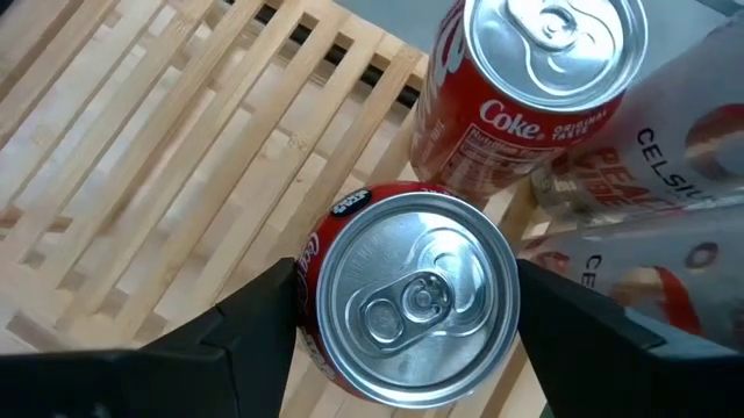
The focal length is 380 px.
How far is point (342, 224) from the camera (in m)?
0.095
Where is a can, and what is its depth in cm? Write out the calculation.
Pixel: (409, 285)
Edge pixels: (299, 295), (517, 295)
Span in the image = 517 - 299 = 218 px
Real span ≈ 5.5 cm
Distance = focal length · real span / span in the image = 380 · 5.5 / 218 = 9.6 cm
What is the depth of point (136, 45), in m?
0.237
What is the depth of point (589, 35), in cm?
11.3
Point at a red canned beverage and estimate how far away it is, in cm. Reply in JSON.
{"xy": [659, 166], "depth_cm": 12.6}
